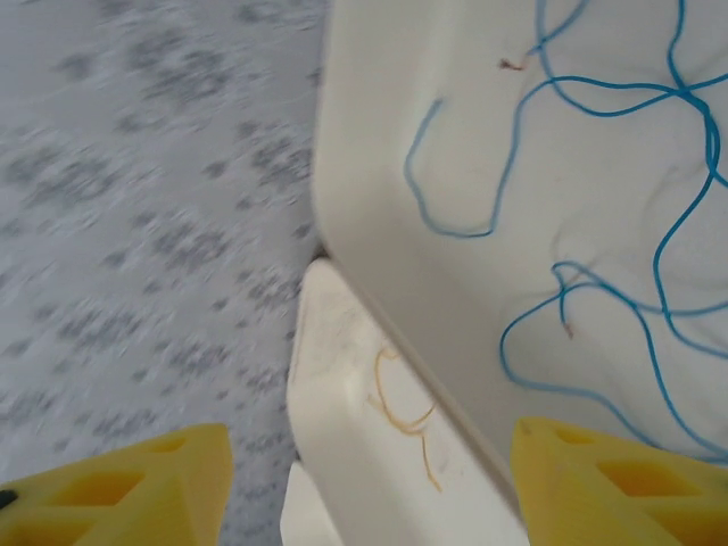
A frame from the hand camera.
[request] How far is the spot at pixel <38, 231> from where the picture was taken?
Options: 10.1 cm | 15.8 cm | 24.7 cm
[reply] 24.7 cm
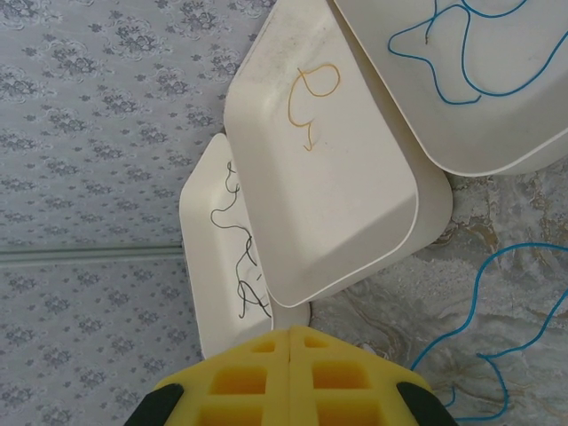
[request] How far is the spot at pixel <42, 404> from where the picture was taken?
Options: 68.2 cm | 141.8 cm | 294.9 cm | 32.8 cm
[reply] 68.2 cm
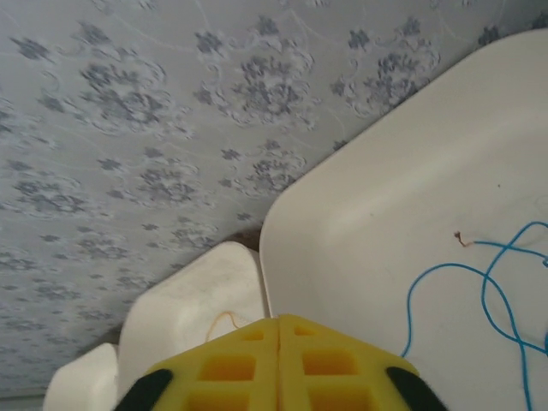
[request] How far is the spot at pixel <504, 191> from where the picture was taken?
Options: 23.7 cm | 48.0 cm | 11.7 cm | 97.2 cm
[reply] 23.7 cm
